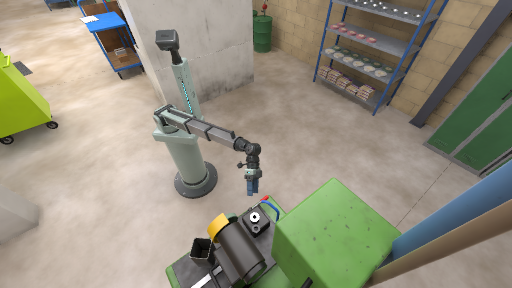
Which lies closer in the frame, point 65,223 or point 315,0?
point 65,223

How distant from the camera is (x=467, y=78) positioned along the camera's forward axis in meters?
2.39

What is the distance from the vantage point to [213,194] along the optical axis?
7.373 ft

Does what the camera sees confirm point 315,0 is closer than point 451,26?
No

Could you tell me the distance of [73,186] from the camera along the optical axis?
7.650 feet

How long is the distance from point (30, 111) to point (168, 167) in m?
1.96

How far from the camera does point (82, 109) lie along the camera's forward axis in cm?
326.0

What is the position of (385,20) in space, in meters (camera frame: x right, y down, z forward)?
(1.726, -1.646, 2.772)

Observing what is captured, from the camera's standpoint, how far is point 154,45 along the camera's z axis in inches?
95.58

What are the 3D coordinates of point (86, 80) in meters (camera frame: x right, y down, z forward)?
(-3.125, -1.171, 3.835)

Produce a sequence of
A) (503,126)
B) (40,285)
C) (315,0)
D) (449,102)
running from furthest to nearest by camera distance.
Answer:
(315,0)
(449,102)
(503,126)
(40,285)

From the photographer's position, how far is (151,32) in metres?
2.33

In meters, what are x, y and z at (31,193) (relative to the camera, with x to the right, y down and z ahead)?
(-2.458, 0.542, 2.278)

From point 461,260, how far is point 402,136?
1.50 metres

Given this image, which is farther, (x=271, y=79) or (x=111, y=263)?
(x=271, y=79)

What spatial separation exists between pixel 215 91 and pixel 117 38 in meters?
2.62

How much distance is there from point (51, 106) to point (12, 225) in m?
2.23

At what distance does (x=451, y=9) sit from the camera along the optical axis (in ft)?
7.35

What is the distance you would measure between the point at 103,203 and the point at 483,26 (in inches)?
165.72

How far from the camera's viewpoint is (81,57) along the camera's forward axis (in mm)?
4463

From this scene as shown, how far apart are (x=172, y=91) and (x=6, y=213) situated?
2.00 metres

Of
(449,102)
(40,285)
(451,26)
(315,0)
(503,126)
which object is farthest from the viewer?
(315,0)

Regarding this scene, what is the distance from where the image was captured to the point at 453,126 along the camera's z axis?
91.47 inches
